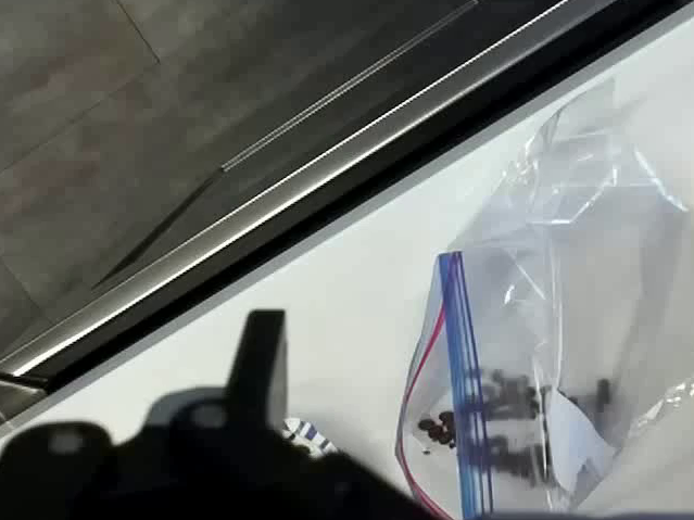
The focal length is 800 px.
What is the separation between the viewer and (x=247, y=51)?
1.362m

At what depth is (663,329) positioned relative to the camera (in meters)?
0.521

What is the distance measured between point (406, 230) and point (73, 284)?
3.753 ft

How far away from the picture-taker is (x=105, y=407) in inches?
22.19

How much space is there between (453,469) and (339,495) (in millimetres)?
475

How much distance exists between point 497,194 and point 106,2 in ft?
3.491

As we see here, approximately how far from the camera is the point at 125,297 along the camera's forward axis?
59.7 cm

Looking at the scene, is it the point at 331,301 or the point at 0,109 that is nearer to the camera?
the point at 331,301

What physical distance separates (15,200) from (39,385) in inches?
37.43

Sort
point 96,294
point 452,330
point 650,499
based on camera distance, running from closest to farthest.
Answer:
point 452,330 → point 650,499 → point 96,294

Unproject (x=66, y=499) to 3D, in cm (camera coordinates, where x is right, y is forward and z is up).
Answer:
(-3.4, 9.6, -2.9)

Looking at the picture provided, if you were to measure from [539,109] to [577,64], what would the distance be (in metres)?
0.046

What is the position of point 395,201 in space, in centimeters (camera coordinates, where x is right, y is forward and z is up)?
(3.1, 50.3, 3.7)

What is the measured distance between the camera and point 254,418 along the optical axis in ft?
0.389

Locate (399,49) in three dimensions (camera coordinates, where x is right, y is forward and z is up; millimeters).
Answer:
(88, 1346, 357)

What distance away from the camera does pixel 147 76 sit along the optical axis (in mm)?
1383

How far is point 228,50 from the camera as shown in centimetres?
136.2

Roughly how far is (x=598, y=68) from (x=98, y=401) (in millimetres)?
400

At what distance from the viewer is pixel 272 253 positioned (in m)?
0.560

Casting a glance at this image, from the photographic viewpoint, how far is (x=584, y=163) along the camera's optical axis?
0.488m

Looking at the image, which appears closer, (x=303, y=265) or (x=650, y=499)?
(x=303, y=265)

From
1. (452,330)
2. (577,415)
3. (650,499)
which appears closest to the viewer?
(577,415)

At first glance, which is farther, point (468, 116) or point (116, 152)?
point (116, 152)
